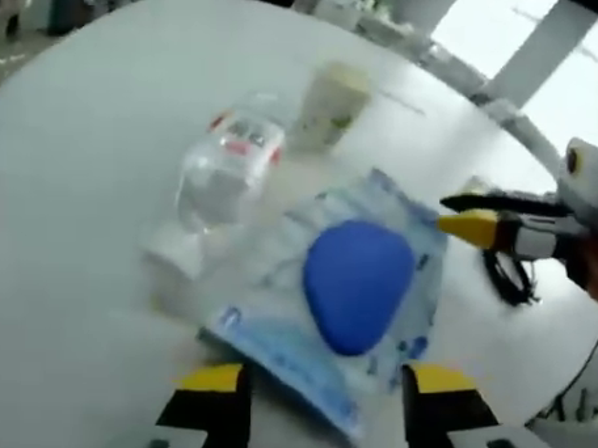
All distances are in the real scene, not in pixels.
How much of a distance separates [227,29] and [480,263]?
58.4 centimetres

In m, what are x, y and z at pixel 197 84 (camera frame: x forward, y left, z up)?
(0.277, 0.119, 0.162)

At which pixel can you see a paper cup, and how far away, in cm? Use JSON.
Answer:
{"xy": [331, 102], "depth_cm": 22.5}

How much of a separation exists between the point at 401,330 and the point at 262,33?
0.59m

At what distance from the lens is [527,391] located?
183 millimetres

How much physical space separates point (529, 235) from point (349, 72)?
222mm

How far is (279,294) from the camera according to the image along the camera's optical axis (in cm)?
15.5

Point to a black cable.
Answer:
[510, 277]

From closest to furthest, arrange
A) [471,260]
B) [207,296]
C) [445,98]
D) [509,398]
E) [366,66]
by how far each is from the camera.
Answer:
1. [207,296]
2. [509,398]
3. [471,260]
4. [366,66]
5. [445,98]

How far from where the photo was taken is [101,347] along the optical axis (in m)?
0.11

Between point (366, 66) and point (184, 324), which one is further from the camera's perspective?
point (366, 66)

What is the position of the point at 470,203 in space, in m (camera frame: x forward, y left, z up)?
(0.224, -0.158, 0.022)

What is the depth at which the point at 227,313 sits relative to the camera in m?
0.13

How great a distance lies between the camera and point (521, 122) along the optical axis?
199.6 centimetres

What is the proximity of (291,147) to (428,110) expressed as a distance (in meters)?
0.46

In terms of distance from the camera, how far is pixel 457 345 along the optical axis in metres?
0.19

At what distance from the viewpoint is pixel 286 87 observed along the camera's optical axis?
342 mm

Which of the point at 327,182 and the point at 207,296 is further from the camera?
the point at 327,182

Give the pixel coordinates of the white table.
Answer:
[38,270]

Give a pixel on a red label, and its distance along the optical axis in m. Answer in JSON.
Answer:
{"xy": [238, 147], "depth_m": 0.151}

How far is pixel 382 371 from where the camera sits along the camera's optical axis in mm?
145
